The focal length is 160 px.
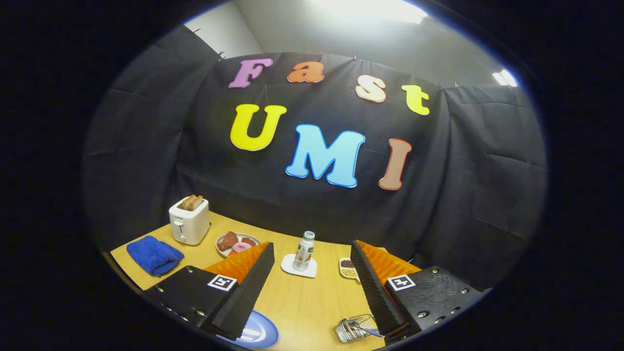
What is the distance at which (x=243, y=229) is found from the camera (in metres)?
0.77

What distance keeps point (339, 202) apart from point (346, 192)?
6.3 cm

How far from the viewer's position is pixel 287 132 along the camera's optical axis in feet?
2.34

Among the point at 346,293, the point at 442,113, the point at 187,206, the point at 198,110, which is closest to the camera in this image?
the point at 346,293

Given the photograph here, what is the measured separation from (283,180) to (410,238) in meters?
0.77

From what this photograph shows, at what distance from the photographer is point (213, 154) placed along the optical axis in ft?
2.51

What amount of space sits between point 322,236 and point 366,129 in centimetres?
65.4

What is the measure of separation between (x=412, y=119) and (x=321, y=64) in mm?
574

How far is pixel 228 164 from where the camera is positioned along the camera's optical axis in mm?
768

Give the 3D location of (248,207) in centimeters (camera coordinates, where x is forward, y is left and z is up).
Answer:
(80.7, 36.9, -15.9)

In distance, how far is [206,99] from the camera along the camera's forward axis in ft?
2.31

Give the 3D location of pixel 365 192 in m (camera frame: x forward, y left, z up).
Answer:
(0.742, -0.237, -0.060)

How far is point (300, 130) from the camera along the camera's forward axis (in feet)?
2.31

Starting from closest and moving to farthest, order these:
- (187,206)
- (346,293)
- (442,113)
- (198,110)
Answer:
(346,293) < (187,206) < (442,113) < (198,110)

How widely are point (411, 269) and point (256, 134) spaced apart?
0.81 m

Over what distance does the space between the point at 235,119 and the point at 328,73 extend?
56.3 centimetres

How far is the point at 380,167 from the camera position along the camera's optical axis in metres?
0.71

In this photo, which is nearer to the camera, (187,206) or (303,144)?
(187,206)

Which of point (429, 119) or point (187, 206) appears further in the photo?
point (429, 119)

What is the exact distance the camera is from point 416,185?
2.293 feet

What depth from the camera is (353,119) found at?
0.68 metres

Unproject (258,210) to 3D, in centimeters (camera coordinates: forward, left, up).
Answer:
(80.6, 31.1, -17.8)
